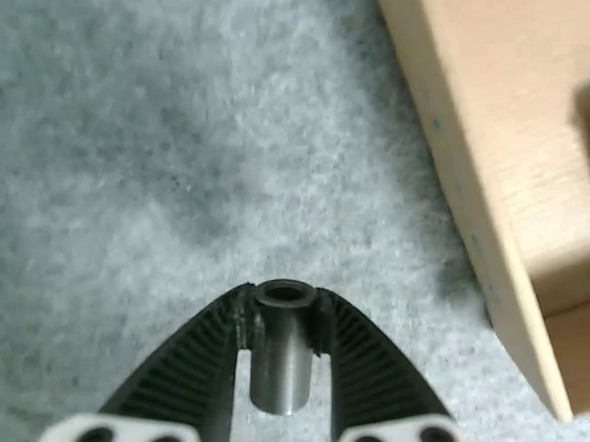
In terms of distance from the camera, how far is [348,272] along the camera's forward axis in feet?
0.558

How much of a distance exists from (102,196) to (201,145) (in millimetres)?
45

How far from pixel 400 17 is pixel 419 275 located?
0.319 ft

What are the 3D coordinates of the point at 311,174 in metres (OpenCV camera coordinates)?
(0.002, -0.018, 0.157)

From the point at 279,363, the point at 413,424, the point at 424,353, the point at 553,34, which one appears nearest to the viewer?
the point at 413,424

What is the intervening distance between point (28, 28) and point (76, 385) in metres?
0.150

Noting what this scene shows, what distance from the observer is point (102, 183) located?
0.161 m

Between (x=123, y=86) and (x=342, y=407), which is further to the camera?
(x=123, y=86)

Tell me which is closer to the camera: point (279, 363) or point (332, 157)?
point (279, 363)

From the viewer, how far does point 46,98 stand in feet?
0.495

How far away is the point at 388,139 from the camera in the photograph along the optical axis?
0.501ft

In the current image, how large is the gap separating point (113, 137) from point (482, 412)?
196 mm

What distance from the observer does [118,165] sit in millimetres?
158

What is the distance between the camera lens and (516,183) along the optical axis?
15.6 cm

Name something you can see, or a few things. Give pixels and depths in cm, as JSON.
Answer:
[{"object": "cardboard box", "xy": [478, 156], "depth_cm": 10.4}, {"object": "dark metal sleeve", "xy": [279, 360], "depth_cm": 11.7}]

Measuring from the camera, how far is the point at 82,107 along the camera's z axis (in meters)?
0.152

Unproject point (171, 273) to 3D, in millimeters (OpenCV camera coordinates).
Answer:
(-55, 21, 172)

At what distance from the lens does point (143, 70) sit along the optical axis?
0.482ft
